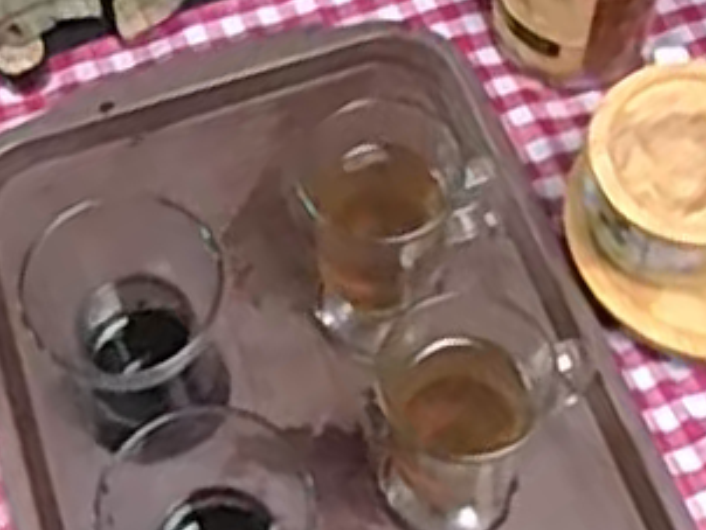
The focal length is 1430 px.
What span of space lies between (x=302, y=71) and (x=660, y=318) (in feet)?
0.84

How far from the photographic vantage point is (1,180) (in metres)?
0.80

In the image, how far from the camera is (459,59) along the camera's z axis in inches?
33.49

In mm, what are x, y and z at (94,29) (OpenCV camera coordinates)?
(-154, -141, 845)

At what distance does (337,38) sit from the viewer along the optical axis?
0.84m

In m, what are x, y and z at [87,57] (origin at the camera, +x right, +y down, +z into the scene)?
(-0.158, -0.124, 0.844)

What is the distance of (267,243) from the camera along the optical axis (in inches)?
31.06

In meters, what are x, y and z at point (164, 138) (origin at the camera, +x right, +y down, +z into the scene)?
(-0.110, -0.074, 0.829)

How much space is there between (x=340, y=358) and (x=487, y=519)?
0.12 m

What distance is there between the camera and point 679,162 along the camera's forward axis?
689 millimetres

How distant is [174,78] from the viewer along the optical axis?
84.3 cm

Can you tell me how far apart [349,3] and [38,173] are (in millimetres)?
217

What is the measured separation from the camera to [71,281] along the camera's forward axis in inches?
26.48

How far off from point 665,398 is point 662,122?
0.15 meters

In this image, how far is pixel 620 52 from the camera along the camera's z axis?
824 mm

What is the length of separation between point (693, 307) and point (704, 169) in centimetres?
8.7

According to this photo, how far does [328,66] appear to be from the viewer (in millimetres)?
835

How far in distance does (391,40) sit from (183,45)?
128 millimetres
